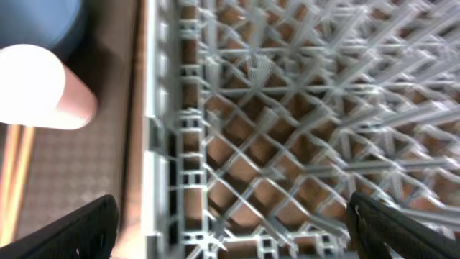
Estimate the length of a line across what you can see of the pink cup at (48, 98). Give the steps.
Actual size ≈ 7.6 cm
Edges: (48, 50), (48, 126)
Size in pixels = 126 − 50 = 76 px
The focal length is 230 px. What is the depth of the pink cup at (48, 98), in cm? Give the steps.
Depth = focal length × actual size / size in pixels = 230 × 7.6 / 76 = 23.0 cm
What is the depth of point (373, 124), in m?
0.292
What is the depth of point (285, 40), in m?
0.326
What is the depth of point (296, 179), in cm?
28.5
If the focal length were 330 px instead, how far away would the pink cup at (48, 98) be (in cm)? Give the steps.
Depth = focal length × actual size / size in pixels = 330 × 7.6 / 76 = 33.0 cm
